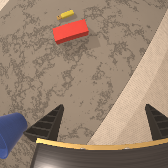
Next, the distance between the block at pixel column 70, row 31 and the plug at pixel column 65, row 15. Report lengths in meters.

Approx. 0.063 m

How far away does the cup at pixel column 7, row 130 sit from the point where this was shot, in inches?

Approx. 6.2 in

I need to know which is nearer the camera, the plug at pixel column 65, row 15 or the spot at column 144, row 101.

The plug at pixel column 65, row 15

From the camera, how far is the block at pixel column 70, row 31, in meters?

Approx. 0.220 m

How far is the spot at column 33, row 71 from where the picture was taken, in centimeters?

Approx. 24.7 cm

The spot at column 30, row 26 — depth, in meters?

Approx. 0.244 m

